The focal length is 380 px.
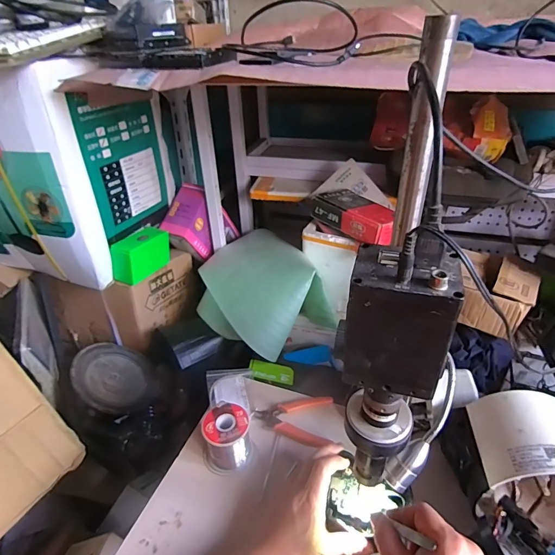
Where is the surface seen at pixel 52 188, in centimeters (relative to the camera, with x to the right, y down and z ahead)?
(-47.0, -18.5, 78.7)

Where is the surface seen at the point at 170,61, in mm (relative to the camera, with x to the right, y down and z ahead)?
(-184, -370, 646)

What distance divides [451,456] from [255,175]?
0.97 m

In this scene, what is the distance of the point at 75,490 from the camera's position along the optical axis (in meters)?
0.83

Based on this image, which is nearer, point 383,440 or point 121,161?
point 383,440

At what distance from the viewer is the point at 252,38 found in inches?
43.44

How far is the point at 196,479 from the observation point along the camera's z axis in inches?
20.15

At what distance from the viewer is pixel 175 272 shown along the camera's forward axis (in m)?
1.09

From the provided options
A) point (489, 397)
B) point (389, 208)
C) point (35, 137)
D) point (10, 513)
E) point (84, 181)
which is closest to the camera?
point (489, 397)

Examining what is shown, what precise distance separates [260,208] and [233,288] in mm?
640

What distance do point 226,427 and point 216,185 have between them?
70.2 centimetres

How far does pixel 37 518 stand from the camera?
2.541 ft

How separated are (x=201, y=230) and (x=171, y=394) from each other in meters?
0.46

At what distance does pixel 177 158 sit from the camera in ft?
3.67

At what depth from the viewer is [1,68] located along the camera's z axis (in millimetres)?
662

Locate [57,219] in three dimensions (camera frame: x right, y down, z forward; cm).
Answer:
(-48.3, -12.7, 82.6)

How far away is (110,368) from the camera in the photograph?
959 mm

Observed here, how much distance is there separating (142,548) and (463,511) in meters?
0.38

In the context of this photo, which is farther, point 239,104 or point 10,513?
point 239,104

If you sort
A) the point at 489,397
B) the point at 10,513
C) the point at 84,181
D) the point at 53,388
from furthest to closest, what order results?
the point at 53,388 > the point at 84,181 > the point at 10,513 > the point at 489,397

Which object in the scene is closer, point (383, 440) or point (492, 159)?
point (383, 440)

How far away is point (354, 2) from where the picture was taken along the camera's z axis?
1134 millimetres

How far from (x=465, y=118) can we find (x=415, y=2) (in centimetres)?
45.7
